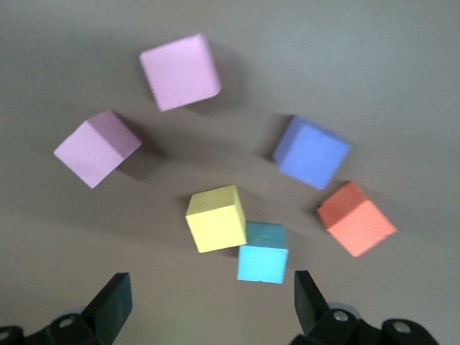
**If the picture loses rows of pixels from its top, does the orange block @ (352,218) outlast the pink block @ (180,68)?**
Yes

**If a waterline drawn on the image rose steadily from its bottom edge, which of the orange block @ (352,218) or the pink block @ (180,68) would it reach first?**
The orange block

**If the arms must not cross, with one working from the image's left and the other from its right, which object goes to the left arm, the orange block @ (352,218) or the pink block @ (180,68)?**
The pink block

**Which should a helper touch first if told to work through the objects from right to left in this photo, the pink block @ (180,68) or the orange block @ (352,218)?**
The orange block

